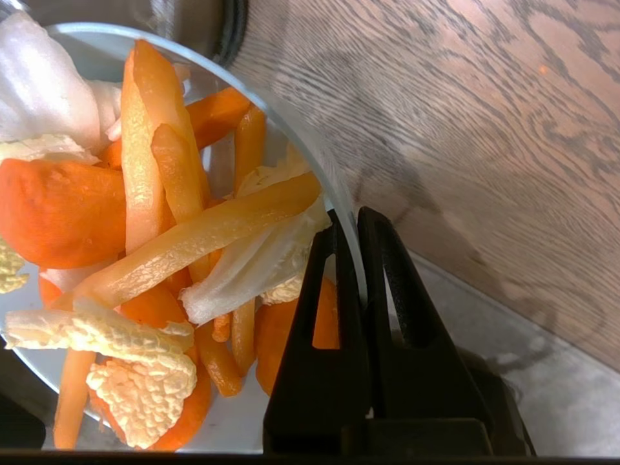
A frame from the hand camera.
distance the spot at pixel (602, 65) to the scraps at pixel (164, 194): 48.6 cm.
distance the spot at pixel (72, 218) to the spot at pixel (487, 372): 74.5 cm.
distance the spot at pixel (583, 425) to the spot at pixel (385, 55): 77.9 cm.
